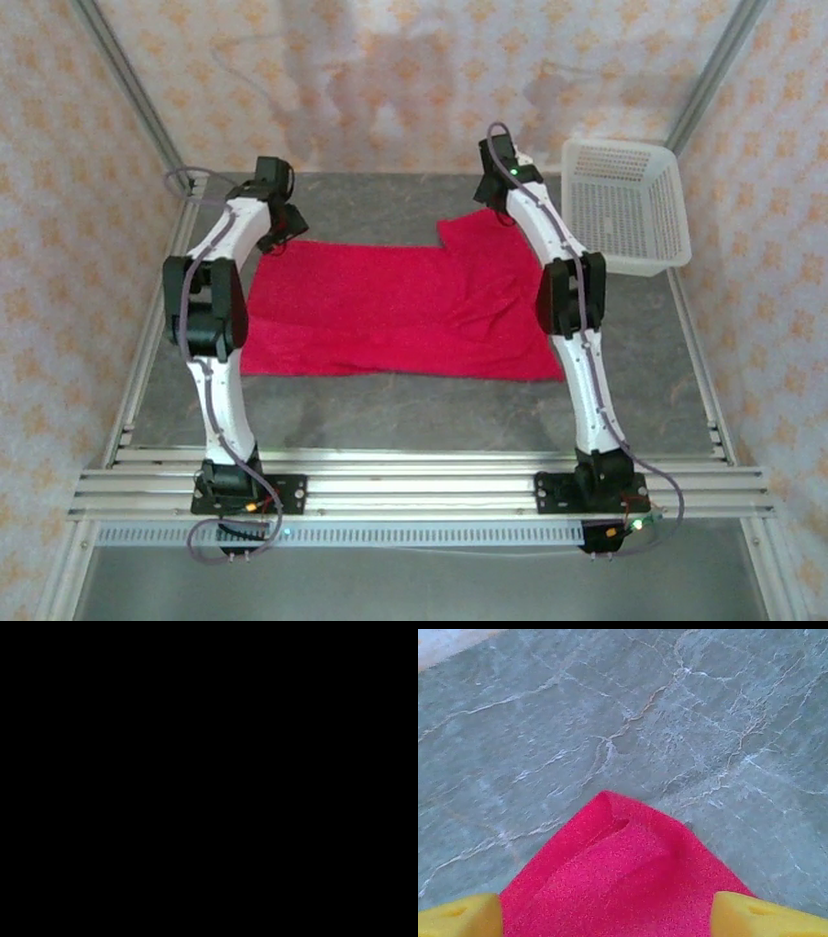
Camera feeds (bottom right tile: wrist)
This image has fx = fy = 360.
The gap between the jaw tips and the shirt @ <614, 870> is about 54 millimeters.
